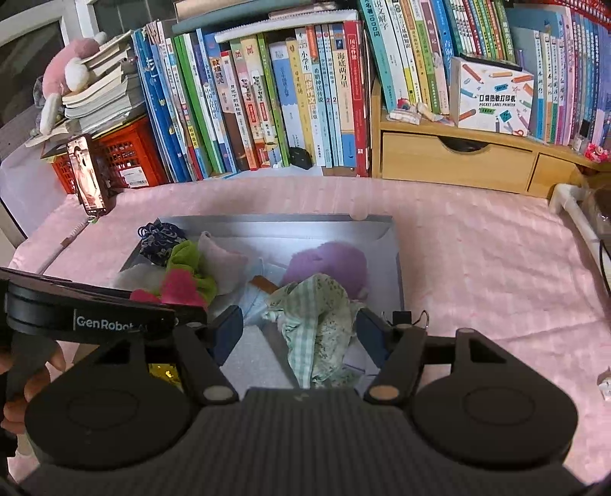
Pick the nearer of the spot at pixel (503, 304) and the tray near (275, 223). The spot at pixel (503, 304)
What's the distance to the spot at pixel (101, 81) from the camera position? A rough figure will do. 331 millimeters
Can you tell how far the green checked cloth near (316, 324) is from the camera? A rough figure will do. 181 millimeters
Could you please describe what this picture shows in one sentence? A black gripper reaches over an open grey box of crumpled cloths and soft items on a pink-covered surface, with rows of books and a wooden drawer unit behind it.
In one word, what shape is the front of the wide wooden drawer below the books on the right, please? Rectangular
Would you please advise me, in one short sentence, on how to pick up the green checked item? Pinch a raised fold of the fabric gently and lift it straight up.
